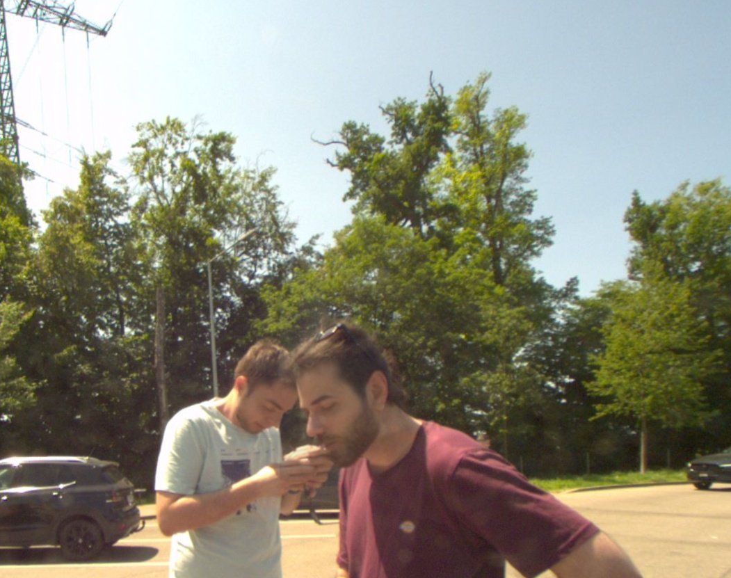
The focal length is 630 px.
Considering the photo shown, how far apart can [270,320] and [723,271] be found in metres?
30.8

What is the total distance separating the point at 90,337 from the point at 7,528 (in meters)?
17.6

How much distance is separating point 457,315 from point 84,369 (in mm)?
16646

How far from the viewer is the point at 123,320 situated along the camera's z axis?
2795cm

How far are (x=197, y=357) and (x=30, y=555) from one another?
811 inches

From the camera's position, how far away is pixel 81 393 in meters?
21.0

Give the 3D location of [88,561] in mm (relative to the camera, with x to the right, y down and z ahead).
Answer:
(-3963, 3830, 8085)

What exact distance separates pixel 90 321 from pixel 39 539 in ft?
60.1

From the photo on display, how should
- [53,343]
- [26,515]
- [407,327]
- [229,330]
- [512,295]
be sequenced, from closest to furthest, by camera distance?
[26,515] < [53,343] < [229,330] < [407,327] < [512,295]

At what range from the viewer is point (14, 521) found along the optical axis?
801cm

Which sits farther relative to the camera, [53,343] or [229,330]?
[229,330]

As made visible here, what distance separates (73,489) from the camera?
27.6ft

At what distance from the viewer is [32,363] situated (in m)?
23.4

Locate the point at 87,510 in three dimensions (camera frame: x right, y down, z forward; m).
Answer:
(-4.00, 3.09, 8.27)

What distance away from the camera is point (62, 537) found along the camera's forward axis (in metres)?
8.29

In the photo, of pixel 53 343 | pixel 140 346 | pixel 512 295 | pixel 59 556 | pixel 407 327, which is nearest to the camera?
pixel 59 556

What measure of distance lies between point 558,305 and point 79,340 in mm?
30420

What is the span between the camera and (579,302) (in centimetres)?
4408

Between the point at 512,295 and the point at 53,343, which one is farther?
the point at 512,295

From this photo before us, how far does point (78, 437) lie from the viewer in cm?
2026

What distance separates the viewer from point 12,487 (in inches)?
325

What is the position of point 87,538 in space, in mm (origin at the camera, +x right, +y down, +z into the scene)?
(-3990, 3501, 8197)
